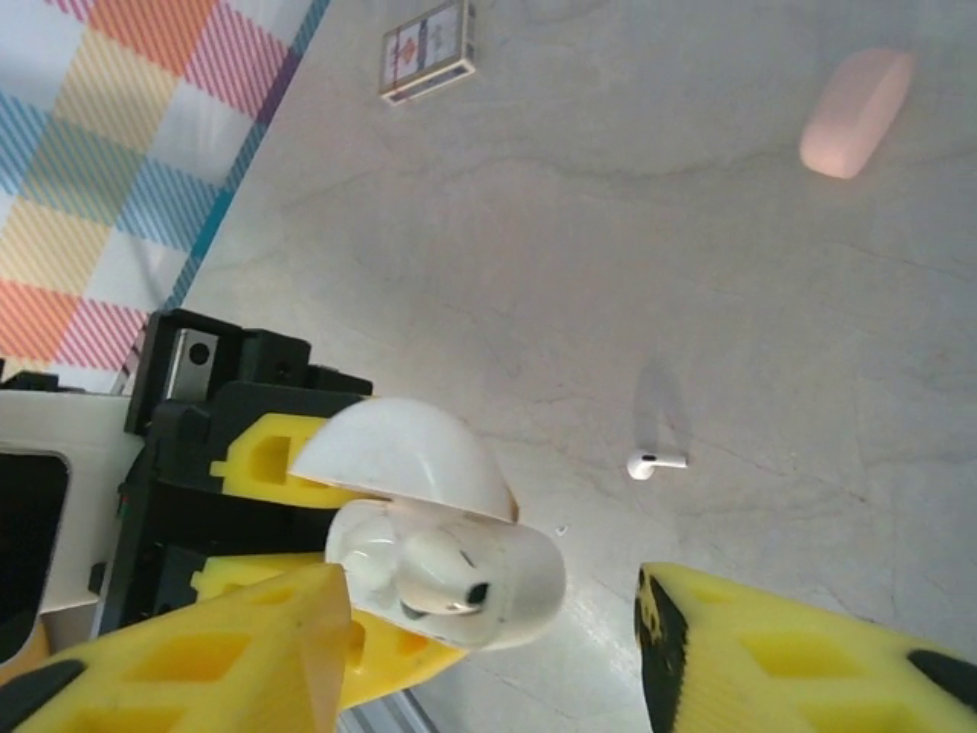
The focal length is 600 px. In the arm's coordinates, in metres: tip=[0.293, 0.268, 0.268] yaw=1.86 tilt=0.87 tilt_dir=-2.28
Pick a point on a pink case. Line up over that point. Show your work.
Pink case: at (855, 112)
Going straight down, the gripper lands at: (501, 592)
Error right in the picture ≈ 0.067 m
Error up in the picture ≈ 0.191 m
Picture right, in the arm's axes = (cos(yaw), sin(yaw)) = (cos(1.86), sin(1.86)) = (-0.285, 0.958)
Picture up, in the arm's axes = (-sin(yaw), cos(yaw)) = (-0.958, -0.285)
Move = error right * picture right + error up * picture up = 0.067 * (-0.285, 0.958) + 0.191 * (-0.958, -0.285) = (-0.202, 0.010) m
Target = tip + move = (0.293, 0.268) + (-0.202, 0.010) = (0.091, 0.278) m
Distance to move = sqrt((-0.202)^2 + 0.010^2) = 0.202 m
Lined up before moving (within 0.02 m)? 0.202 >= 0.02, so no
